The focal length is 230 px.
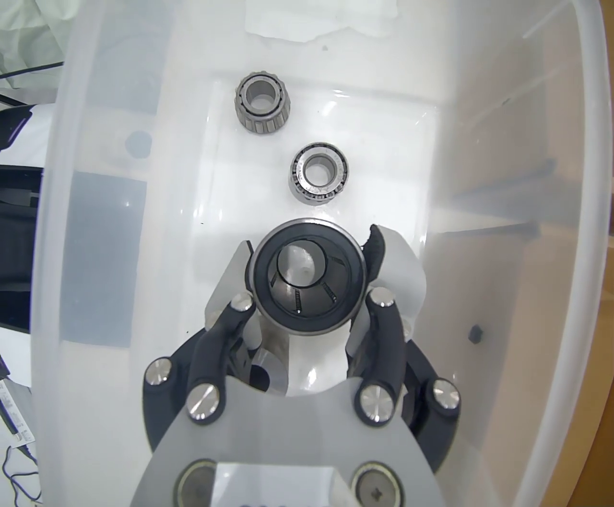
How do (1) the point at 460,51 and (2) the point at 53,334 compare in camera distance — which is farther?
(1) the point at 460,51

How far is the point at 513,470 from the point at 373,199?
0.509 ft

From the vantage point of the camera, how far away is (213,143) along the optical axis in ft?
0.536

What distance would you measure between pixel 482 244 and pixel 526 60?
0.091 m

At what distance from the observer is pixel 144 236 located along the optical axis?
6.48 inches

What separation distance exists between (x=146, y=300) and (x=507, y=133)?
24.4cm

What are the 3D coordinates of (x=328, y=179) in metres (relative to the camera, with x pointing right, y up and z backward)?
(0.022, 0.046, -0.161)

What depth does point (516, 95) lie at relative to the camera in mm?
102

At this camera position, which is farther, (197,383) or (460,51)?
(460,51)

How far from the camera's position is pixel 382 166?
16.3cm

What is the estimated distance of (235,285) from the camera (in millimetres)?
97

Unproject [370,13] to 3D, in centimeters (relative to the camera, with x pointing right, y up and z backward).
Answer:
(5.6, 17.6, -16.2)

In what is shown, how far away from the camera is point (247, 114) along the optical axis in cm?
14.9

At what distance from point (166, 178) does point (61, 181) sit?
9.8cm

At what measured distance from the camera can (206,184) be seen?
0.164 m

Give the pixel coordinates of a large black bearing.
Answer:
(309,276)

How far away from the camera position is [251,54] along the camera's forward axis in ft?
0.524

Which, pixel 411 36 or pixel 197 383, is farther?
pixel 411 36
